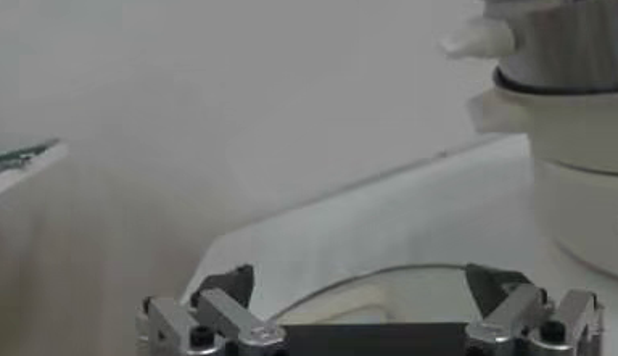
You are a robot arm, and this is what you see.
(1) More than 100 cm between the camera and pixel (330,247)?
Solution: Nope.
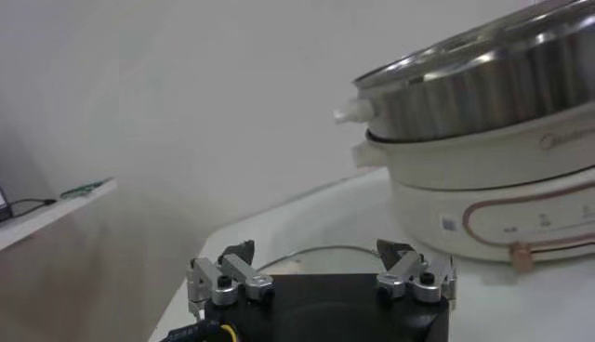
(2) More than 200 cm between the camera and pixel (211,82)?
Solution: Nope.
